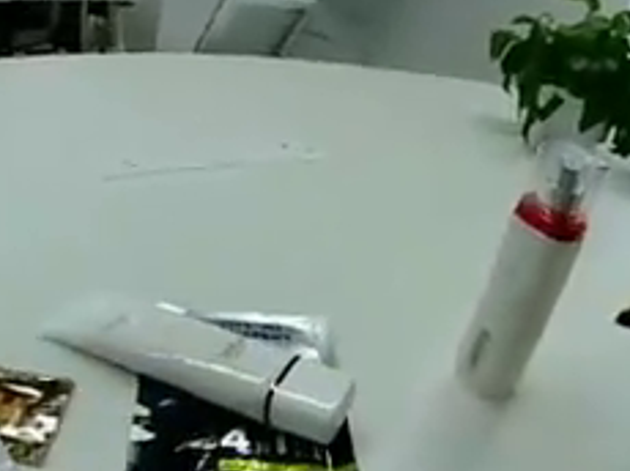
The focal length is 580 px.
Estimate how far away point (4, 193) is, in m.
0.47
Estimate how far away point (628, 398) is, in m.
0.41
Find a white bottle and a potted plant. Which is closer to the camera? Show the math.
White bottle: pixel (546, 234), depth ≈ 31.3 cm
Potted plant: pixel (587, 64), depth ≈ 90.1 cm
Comparison: 31.3 < 90.1
Closer: white bottle
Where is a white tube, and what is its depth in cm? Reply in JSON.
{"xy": [258, 379], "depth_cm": 29.5}
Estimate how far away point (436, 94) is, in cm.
128.1
